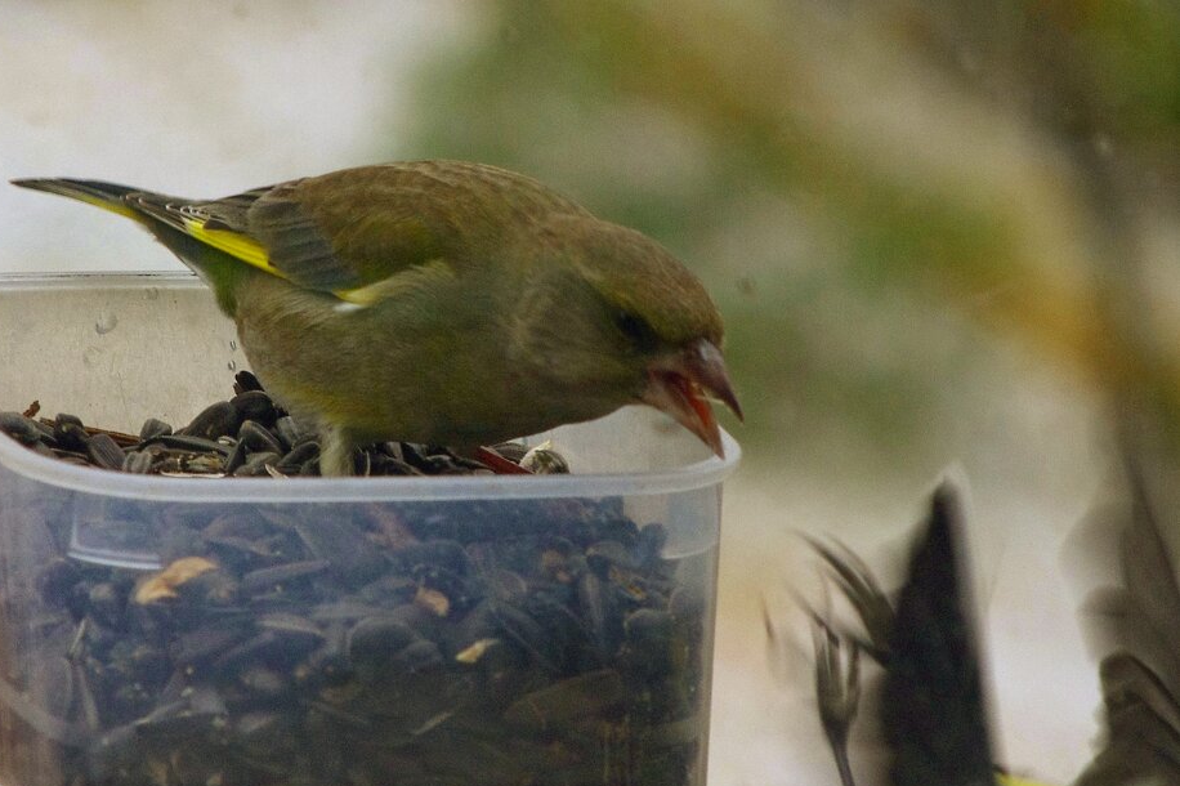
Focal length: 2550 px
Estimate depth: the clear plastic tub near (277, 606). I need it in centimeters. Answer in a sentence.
The camera is separated from the clear plastic tub near (277, 606) by 42.9 centimeters.
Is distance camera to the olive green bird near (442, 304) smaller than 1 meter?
yes
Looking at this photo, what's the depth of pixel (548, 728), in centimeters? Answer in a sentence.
Seen from the camera, pixel (548, 728) lies at a depth of 43.7 centimeters.
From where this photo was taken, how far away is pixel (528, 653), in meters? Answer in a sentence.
In this image, the depth of pixel (528, 653) is roughly 0.435 meters.
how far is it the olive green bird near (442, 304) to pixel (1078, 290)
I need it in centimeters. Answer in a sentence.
Taking depth into account, the olive green bird near (442, 304) and pixel (1078, 290) are 20.4 centimeters apart.
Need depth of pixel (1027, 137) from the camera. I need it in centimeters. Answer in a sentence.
Relative to the camera, pixel (1027, 137) sits at a depth of 65.5 centimeters.
